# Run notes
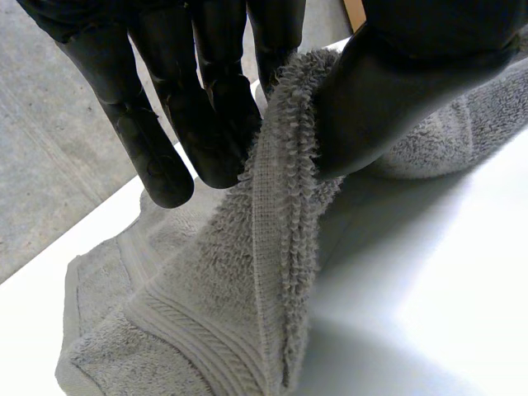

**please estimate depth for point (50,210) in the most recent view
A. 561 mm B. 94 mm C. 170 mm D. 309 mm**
A

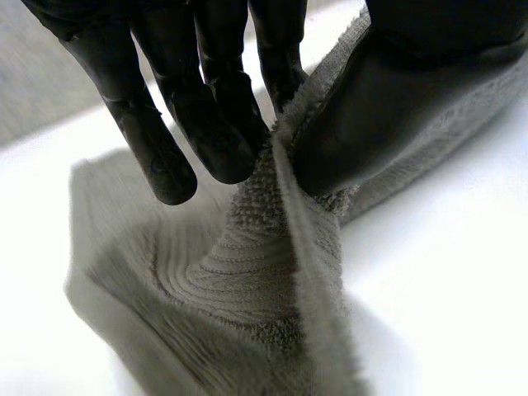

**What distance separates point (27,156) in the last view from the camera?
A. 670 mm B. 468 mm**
B

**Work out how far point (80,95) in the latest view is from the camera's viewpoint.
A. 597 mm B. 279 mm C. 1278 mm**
A

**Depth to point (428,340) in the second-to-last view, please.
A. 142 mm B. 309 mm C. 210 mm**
A

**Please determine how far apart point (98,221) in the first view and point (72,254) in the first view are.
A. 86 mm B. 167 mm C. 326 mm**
A

